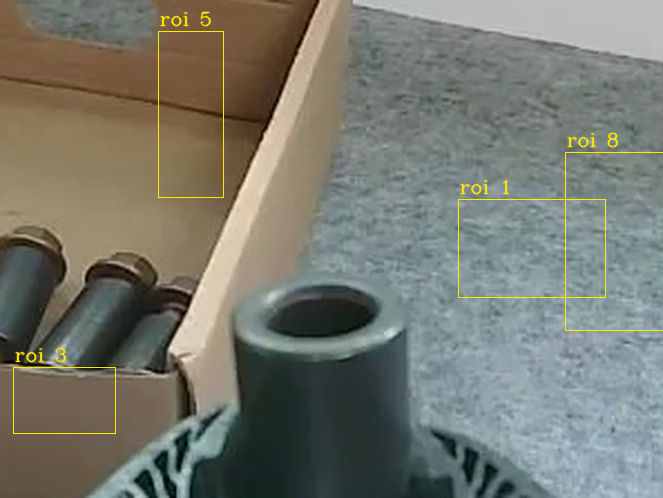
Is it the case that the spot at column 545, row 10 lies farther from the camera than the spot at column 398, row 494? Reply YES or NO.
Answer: YES
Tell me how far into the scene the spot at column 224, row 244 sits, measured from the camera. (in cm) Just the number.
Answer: 22.0
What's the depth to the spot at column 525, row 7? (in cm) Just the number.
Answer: 44.0
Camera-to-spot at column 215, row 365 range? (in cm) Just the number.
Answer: 20.9
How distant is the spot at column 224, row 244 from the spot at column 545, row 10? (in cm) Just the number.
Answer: 27.0
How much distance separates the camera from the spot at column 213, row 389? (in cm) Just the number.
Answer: 21.0
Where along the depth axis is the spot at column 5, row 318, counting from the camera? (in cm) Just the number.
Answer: 27.3
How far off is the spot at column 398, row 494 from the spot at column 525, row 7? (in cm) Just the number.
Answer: 36.5
